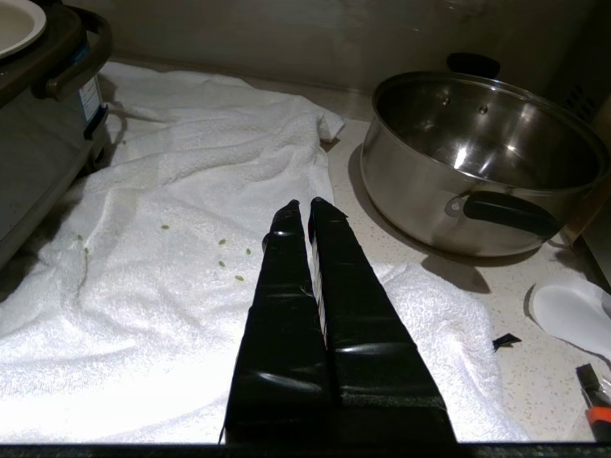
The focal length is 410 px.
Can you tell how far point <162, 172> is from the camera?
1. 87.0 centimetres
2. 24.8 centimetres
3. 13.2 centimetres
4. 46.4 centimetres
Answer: 4.
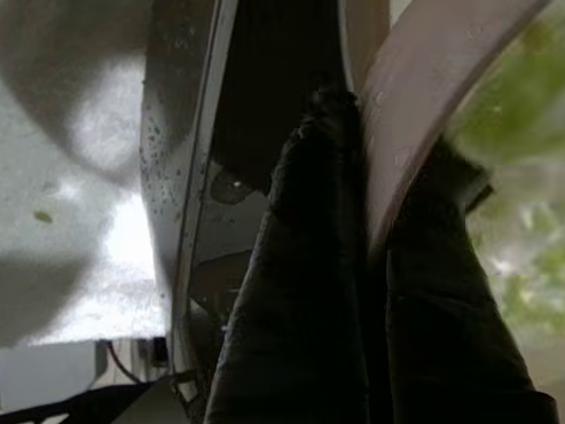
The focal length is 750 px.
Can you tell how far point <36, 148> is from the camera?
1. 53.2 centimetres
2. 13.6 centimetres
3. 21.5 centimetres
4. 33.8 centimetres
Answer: 4.
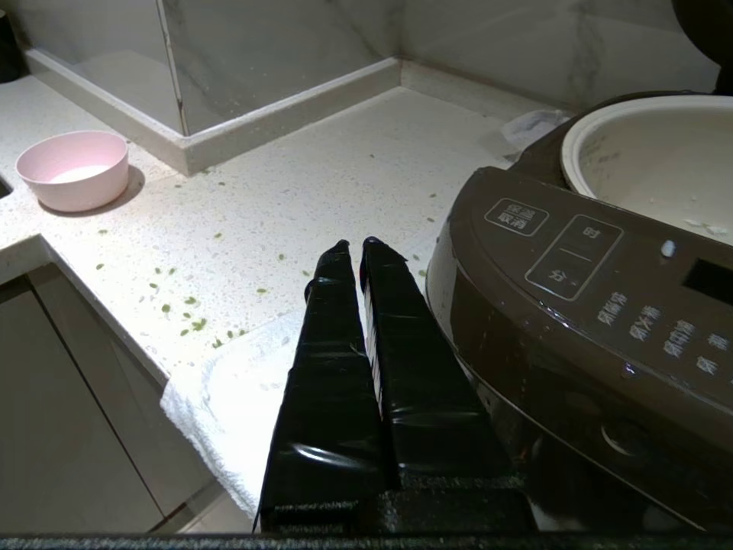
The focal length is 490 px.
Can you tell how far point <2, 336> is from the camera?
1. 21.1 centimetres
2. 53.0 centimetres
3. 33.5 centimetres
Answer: 2.
